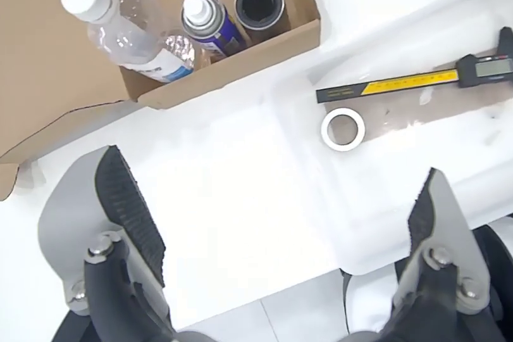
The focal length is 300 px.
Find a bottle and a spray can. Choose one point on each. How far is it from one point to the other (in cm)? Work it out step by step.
Bottle: at (129, 27), depth: about 23.3 cm
Spray can: at (205, 20), depth: about 26.9 cm
Offset in the image plane: about 5.4 cm
Depth offset = 26.9 - 23.3 = 3.6 cm
Straight-line distance = sqrt(offset in the image plane^2 + depth offset^2) = sqrt(5.4^2 + 3.6^2) = 6.5 cm
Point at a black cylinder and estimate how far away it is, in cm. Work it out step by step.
Location: (262, 16)
Opposite edges: (238, 19), (284, 0)
Apparent size = sqrt((284 - 238)^2 + (19 - 0)^2) = 50 px
Real size: about 4.9 cm
Distance = focal length * real size / apparent size = 300 * 4.9 / 50 = 29.4 cm
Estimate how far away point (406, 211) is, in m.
0.363
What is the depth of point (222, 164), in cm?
38.3
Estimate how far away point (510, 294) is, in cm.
74.9
